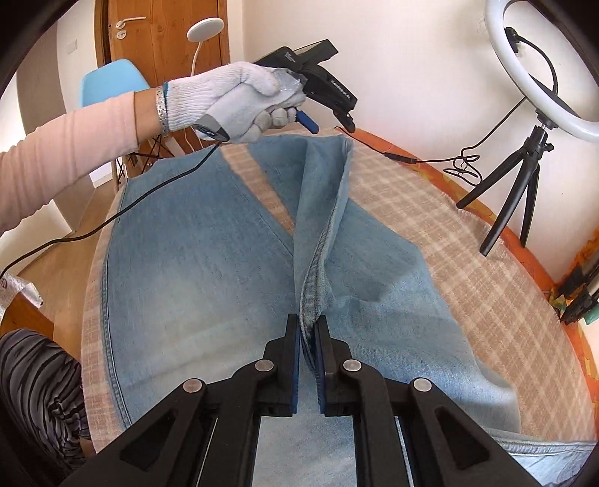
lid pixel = lid not visible
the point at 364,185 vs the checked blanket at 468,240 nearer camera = the checked blanket at 468,240
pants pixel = 210,262
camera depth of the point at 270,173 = 337 millimeters
